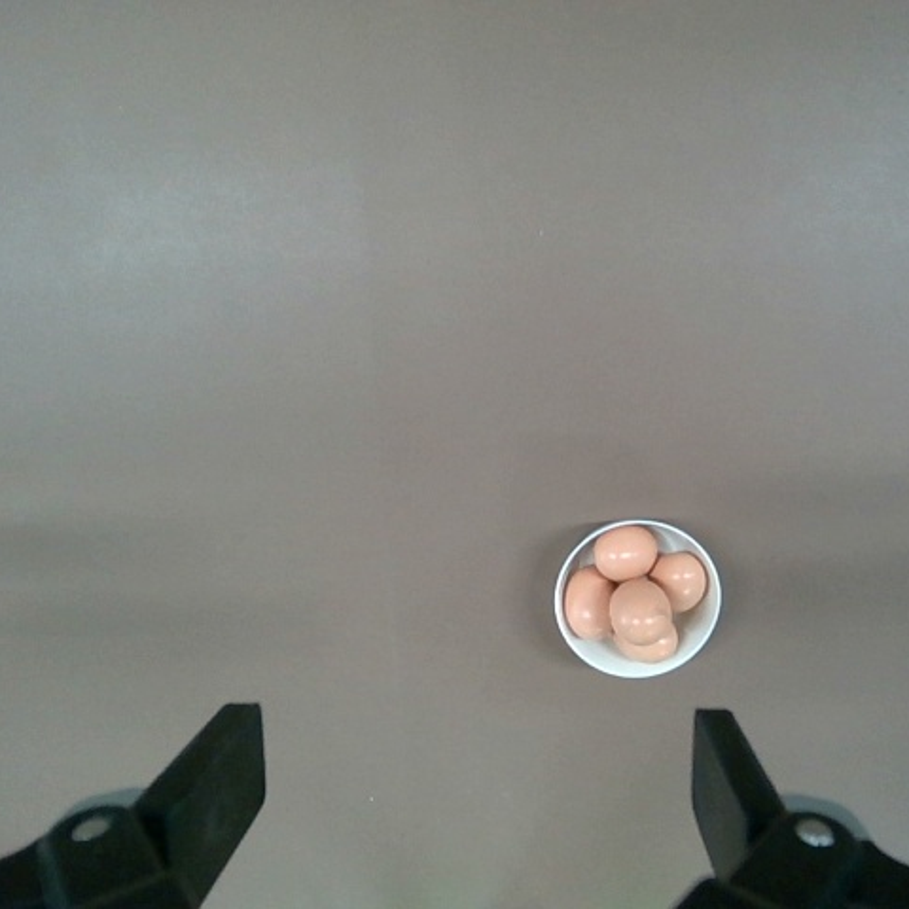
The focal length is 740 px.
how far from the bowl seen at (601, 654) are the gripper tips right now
~15.2 inches
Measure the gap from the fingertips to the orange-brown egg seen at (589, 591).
~14.4 inches
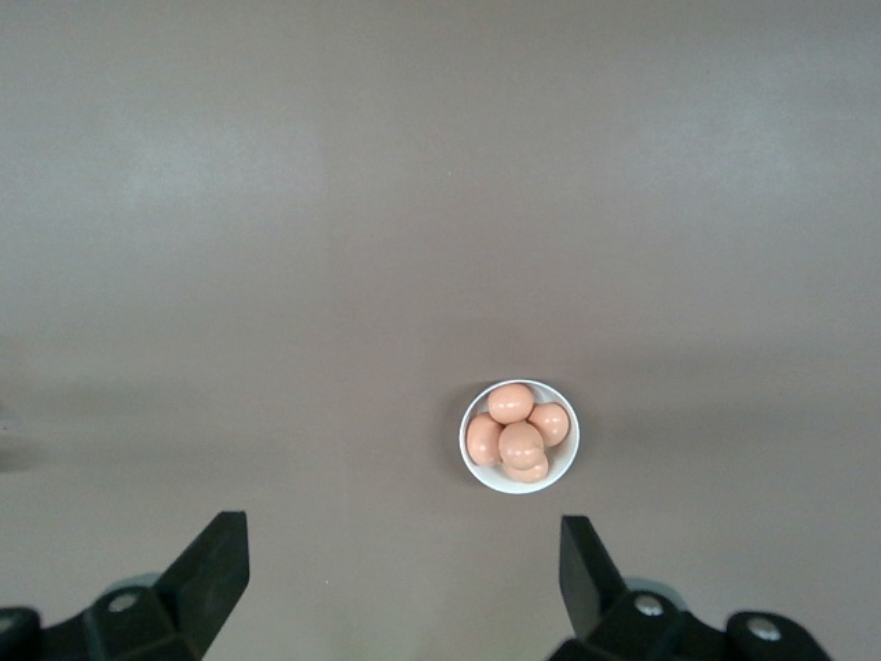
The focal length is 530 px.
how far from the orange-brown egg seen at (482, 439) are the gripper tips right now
~14.4 inches
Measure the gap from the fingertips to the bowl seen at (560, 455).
~16.0 inches
